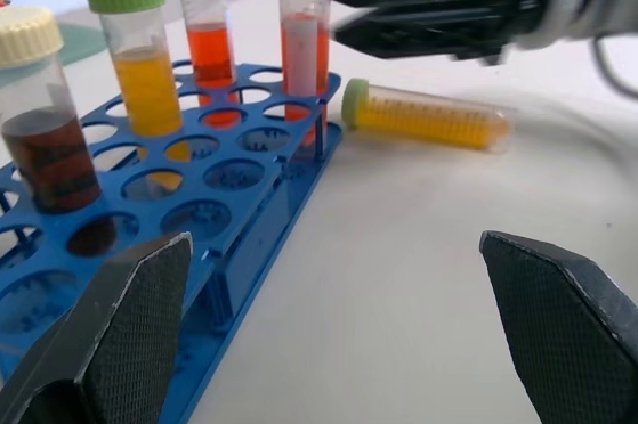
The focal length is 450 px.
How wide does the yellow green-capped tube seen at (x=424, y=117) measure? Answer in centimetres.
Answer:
3.3
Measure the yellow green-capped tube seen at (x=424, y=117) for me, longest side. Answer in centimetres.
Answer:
11.2
